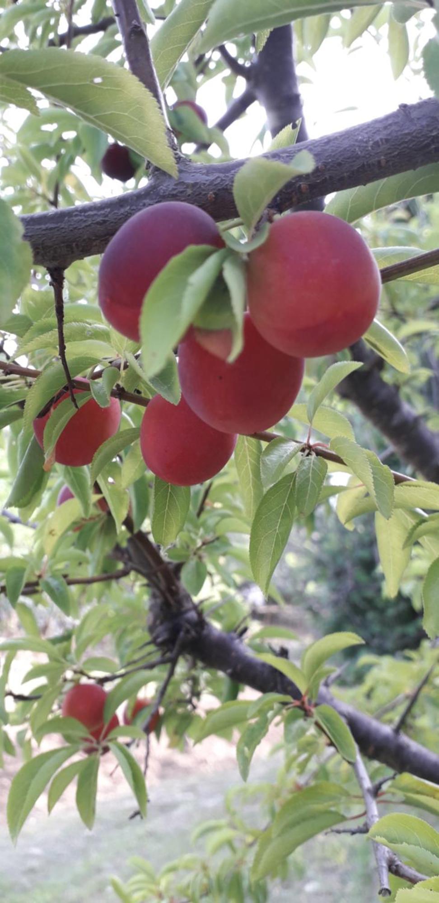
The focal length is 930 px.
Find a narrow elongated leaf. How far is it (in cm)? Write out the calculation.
Position in the image: (271, 529)
Edges: (263, 591), (287, 474)
Apparent span = sqrt((287 - 263)**2 + (591 - 474)**2) = 119 px
Real span ~ 4.9 cm
Distance from the camera = focal length * real span / apparent span = 930 * 4.9 / 119 = 38.3 cm
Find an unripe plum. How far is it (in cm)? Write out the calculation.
Position in the image: (312, 284)
Edges: (312, 210), (312, 356)
Apparent span = 356 - 210 = 146 px
Real span ~ 4.1 cm
Distance from the camera = focal length * real span / apparent span = 930 * 4.1 / 146 = 26.1 cm
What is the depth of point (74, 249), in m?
0.31
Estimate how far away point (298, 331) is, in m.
0.26
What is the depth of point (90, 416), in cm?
40.8
